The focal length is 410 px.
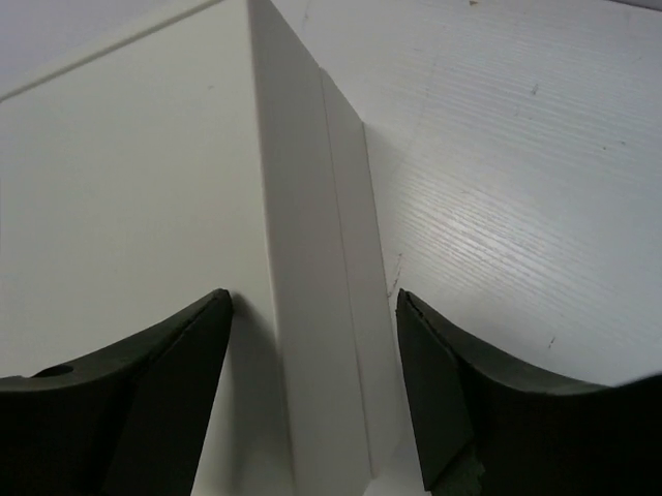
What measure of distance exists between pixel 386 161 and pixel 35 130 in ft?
0.691

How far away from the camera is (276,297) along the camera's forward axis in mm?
139

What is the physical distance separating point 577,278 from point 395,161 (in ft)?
0.462

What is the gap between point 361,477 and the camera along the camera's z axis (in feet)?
0.595

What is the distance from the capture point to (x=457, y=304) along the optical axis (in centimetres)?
26.9

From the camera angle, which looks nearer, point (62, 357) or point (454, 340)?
point (454, 340)

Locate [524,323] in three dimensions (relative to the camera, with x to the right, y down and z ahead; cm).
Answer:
(12.1, 4.4, 25.3)

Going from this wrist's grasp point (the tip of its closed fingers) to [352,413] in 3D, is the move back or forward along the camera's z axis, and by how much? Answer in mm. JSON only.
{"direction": "forward", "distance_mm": 33}

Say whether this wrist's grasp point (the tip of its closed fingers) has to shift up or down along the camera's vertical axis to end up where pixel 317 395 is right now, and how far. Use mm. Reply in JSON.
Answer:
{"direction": "down", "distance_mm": 37}

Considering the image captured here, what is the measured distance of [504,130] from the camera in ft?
0.880

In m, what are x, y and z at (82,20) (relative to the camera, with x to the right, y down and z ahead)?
(-0.275, -0.258, 0.442)

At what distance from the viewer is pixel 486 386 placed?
0.065 metres

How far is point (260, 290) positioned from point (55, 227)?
0.112 metres

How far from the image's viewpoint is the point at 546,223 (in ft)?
0.831

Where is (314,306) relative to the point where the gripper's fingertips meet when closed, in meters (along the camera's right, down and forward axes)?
(0.000, 0.005, 0.016)

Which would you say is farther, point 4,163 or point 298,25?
point 298,25

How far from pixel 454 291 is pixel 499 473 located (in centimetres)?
21.2

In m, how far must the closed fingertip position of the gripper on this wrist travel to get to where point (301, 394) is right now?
0.034

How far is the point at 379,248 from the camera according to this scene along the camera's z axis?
28.2cm

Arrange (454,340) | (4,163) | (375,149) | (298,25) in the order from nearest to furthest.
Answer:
(454,340), (4,163), (375,149), (298,25)

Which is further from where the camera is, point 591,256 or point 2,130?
point 591,256

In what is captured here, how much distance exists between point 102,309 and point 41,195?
0.222 ft

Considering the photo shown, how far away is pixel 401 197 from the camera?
29.0 centimetres

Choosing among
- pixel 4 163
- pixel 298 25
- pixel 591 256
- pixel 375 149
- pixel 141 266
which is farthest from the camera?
pixel 298 25

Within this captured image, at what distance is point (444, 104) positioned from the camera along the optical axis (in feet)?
0.936

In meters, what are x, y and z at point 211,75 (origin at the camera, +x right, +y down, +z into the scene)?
(-0.047, -0.069, 0.157)

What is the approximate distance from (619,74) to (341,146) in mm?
178
